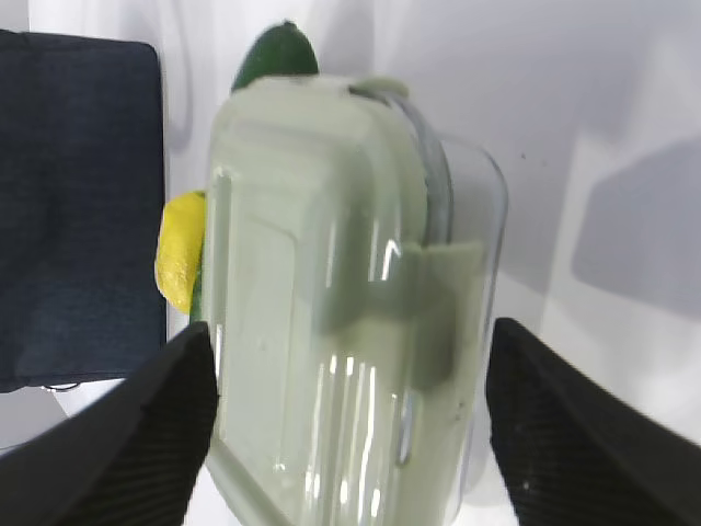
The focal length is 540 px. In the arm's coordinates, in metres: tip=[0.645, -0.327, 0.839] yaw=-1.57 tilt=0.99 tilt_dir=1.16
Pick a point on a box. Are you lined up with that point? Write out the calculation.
Box: pixel (329, 274)
Spot straight below the gripper: (347, 356)
Offset right in the picture ≈ -0.001 m
Offset up in the picture ≈ 0.019 m
Picture right, in the arm's axes = (cos(yaw), sin(yaw)) = (cos(-1.57), sin(-1.57)) = (0.001, -1.000)
Picture up, in the arm's axes = (-sin(yaw), cos(yaw)) = (1.000, 0.001)
Move = offset right × picture right + offset up × picture up = -0.001 × (0.001, -1.000) + 0.019 × (1.000, 0.001) = (0.019, 0.001) m
Target = tip + move = (0.645, -0.327) + (0.019, 0.001) = (0.664, -0.326) m
Length of the move = √(0.019² + 0.001²) = 0.019 m
Lined up (within 0.02 m)? 0.019 < 0.02, so yes
